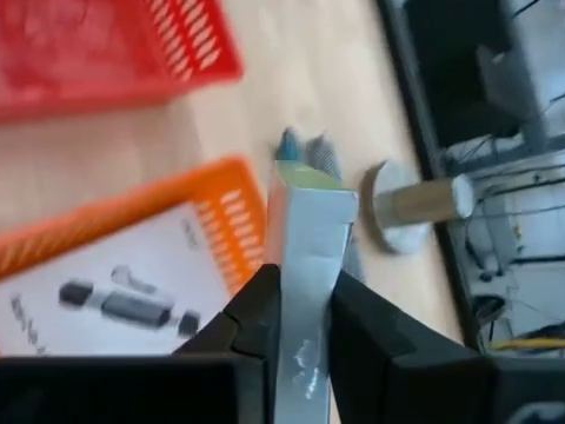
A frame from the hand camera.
Operator: Who's closer to the camera, pixel (503, 154) or pixel (354, 128)?
Robot: pixel (354, 128)
Operator: Please tell me the depth of pixel (552, 193) as seen from the camera.
Robot: approx. 2.89 metres
Operator: Which one is more distant from the lens: pixel (106, 170) or pixel (334, 234)?
Robot: pixel (106, 170)
Operator: How far is pixel (547, 19) from me, looking through this camera?
Robot: approx. 2.74 metres
Operator: Say whether pixel (498, 213) is located less than 4.8 metres from the camera that shot this. Yes or no?
Robot: yes
